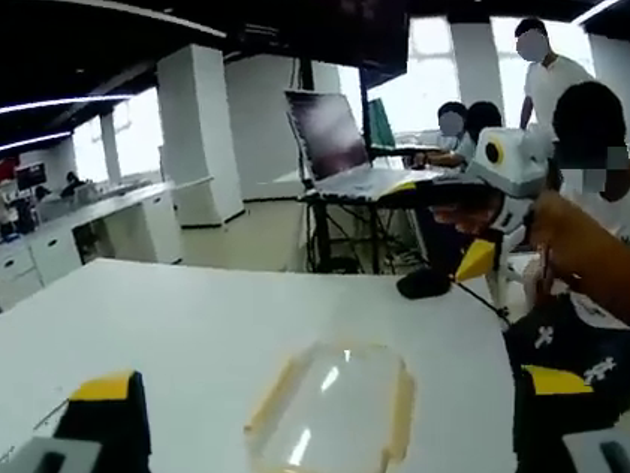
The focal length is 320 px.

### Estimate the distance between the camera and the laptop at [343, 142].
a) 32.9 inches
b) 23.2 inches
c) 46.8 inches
a

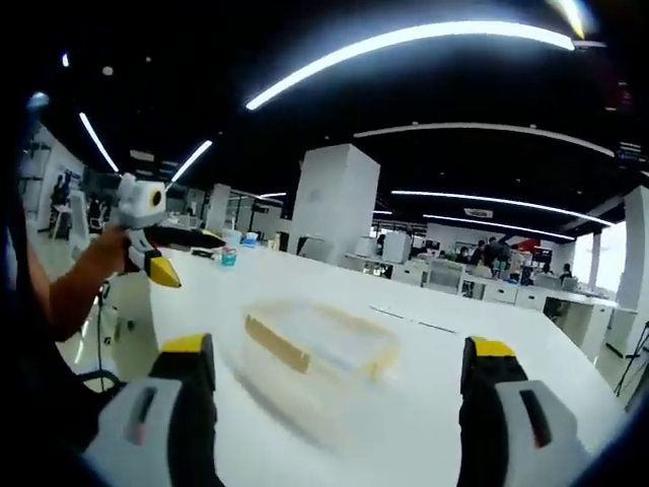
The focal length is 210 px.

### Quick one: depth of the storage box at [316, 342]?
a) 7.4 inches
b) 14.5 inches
b

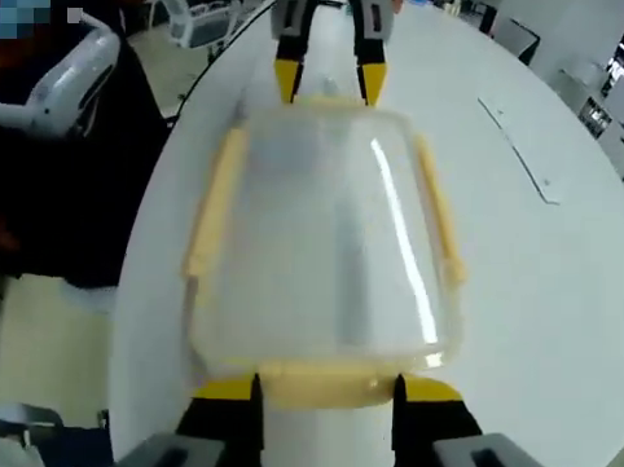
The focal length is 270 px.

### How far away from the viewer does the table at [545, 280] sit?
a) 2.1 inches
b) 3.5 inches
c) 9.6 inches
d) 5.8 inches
c

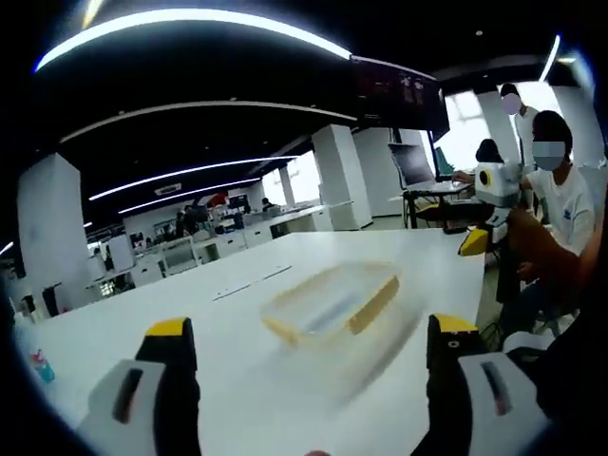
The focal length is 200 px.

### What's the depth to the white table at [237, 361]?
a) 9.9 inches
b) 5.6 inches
a

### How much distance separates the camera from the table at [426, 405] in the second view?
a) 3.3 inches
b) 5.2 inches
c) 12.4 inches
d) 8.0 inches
d

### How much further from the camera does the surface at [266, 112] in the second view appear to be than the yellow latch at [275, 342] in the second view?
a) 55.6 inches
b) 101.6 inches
b

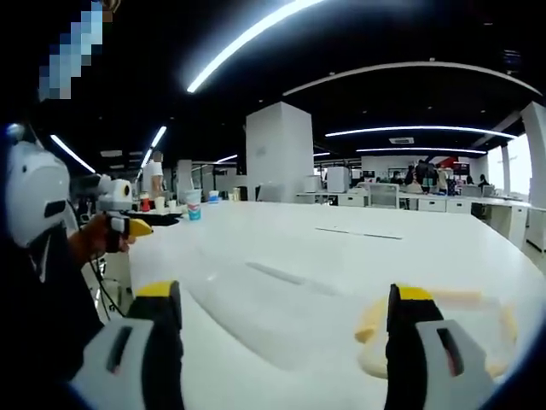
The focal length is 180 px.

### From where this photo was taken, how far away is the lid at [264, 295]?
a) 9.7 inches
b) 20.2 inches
a

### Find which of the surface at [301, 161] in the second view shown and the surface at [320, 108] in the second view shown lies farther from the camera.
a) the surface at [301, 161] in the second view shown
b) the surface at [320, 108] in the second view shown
a

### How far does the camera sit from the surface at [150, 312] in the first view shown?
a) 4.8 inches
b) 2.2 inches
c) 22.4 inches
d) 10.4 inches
c

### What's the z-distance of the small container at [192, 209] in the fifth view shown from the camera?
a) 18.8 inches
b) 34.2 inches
b

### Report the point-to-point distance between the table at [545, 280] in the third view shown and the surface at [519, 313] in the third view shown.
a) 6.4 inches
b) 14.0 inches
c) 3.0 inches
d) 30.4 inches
c

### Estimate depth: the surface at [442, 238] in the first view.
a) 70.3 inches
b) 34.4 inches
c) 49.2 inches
a

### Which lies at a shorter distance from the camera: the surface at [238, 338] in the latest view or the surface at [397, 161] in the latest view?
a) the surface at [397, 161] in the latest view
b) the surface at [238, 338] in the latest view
b

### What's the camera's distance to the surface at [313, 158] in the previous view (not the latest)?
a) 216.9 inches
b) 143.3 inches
a

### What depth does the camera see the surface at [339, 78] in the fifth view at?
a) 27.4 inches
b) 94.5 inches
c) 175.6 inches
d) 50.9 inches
b

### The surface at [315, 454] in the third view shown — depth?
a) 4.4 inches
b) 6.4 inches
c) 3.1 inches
b

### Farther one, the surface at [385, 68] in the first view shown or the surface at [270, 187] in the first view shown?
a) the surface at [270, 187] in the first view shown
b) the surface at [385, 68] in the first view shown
a

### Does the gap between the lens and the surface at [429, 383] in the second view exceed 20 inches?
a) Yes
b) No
b

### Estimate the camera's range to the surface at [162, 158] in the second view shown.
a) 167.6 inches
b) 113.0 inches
a

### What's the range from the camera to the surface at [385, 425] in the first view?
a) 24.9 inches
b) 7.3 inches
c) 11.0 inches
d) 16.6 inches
c

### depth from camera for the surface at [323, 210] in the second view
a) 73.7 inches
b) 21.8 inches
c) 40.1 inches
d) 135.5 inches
d

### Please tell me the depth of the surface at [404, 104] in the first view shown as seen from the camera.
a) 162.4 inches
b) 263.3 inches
a

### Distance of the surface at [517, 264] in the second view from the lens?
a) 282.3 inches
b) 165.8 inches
b

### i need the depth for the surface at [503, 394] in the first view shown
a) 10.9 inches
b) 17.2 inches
a

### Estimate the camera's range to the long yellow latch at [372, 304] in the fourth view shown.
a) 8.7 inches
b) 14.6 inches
a

